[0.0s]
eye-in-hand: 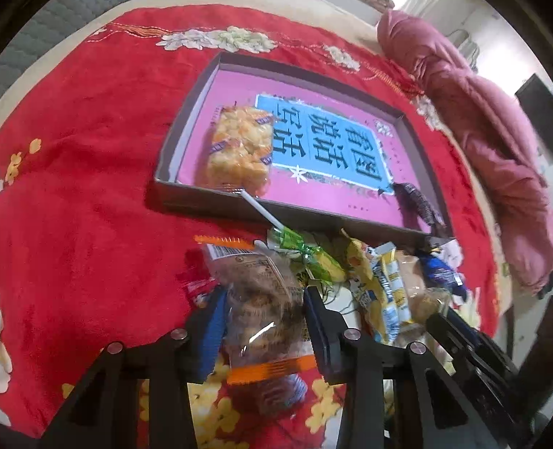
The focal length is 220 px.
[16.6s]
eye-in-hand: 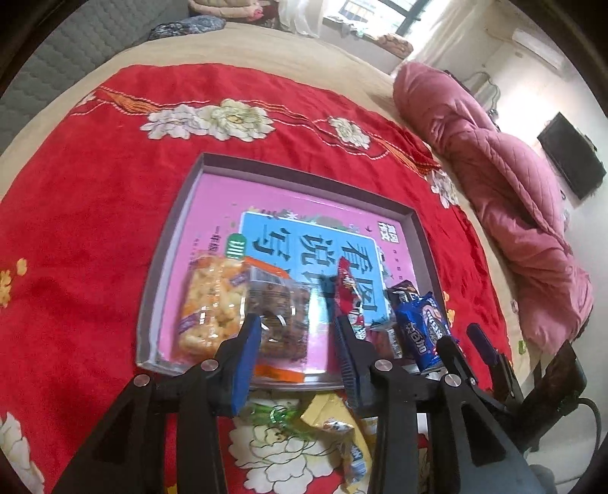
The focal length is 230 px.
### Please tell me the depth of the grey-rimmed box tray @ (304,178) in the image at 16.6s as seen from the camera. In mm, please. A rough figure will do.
270 mm

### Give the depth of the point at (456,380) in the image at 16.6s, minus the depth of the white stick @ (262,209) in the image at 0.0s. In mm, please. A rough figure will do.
-74 mm

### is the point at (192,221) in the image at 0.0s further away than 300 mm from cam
No

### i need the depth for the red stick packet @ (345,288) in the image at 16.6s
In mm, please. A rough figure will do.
210 mm

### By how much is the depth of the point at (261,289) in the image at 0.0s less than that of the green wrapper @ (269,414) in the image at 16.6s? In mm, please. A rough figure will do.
24 mm

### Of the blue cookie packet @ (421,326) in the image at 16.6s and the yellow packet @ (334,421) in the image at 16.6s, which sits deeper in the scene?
The blue cookie packet

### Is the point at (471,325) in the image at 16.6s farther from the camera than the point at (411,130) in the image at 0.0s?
No

